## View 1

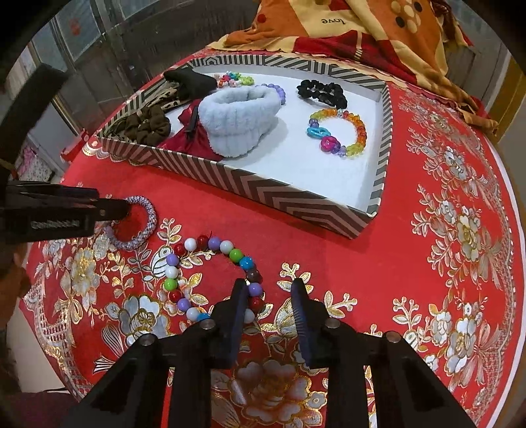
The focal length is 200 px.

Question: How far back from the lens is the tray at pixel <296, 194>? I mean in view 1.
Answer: 4.6 inches

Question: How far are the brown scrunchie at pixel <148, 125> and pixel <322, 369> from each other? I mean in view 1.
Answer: 11.4 inches

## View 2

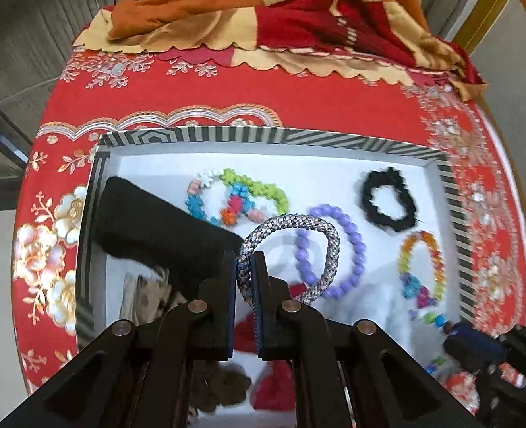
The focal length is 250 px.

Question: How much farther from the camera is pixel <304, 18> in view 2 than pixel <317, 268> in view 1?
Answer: 4.4 inches

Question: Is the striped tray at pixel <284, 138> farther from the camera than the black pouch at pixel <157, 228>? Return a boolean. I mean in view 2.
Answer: True

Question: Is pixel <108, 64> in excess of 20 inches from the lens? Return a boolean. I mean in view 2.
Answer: False

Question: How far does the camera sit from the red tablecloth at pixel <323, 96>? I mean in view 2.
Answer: 9.7 inches

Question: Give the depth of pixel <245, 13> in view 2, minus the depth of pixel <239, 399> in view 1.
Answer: 5.1 inches

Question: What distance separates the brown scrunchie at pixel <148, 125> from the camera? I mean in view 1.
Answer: 7.3 inches

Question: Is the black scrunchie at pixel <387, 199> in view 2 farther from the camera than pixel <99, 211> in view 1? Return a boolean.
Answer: True

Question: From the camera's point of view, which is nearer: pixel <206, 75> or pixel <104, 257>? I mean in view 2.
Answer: Pixel <104, 257>

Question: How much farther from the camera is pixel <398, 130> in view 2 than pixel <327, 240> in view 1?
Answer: 4.4 inches

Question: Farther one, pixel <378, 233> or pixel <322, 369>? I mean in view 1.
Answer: Pixel <378, 233>

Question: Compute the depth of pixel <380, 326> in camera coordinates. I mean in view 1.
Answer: 4.4 inches

